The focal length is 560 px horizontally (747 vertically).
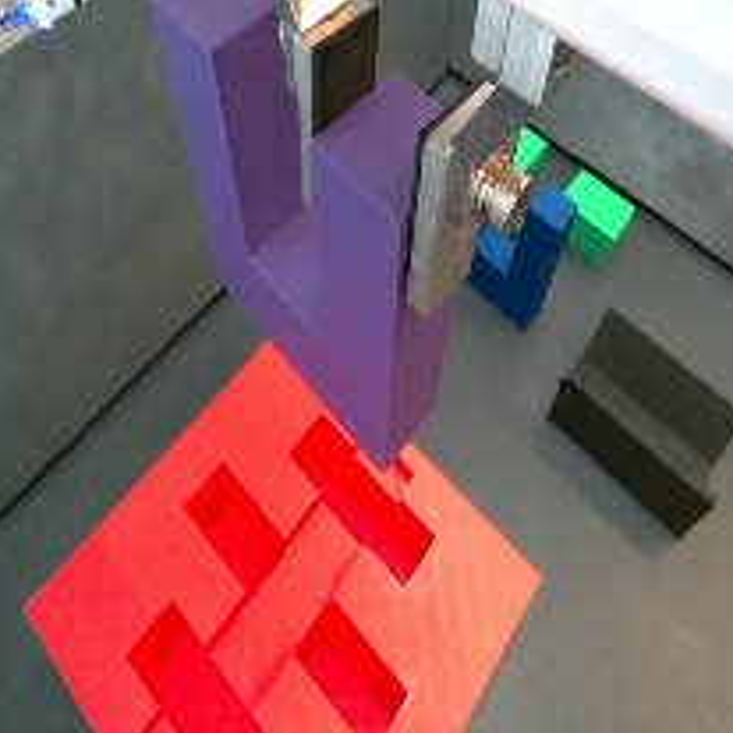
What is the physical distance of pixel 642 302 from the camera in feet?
1.752

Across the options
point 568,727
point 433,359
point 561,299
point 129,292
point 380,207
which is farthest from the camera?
point 561,299

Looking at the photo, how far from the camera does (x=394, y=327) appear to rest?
15.5 cm

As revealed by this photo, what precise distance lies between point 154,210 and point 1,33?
0.372m

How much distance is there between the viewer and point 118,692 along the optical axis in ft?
1.047

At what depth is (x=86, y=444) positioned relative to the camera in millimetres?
440

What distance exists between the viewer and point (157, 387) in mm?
466

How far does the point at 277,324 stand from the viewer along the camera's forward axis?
0.721ft

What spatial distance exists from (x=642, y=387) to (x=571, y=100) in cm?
26.6

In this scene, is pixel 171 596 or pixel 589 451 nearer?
pixel 171 596

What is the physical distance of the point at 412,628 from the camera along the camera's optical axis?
34.5cm

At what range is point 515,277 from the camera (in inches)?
19.09

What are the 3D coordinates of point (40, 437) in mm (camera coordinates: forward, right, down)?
(421, -253, 41)

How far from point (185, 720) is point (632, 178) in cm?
55.5

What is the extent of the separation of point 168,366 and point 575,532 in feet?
1.143

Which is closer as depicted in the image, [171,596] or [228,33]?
[228,33]

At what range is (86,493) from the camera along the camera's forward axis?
423 millimetres

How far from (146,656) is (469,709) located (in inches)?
7.72

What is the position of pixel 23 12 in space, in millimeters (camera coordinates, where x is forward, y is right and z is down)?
(627, -408, -316)

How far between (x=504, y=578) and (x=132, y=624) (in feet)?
0.762

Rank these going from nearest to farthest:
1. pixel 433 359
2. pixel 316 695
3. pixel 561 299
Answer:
pixel 433 359
pixel 316 695
pixel 561 299

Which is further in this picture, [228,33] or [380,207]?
[228,33]

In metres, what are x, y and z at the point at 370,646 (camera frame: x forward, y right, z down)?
(0.342, 0.002, 0.128)
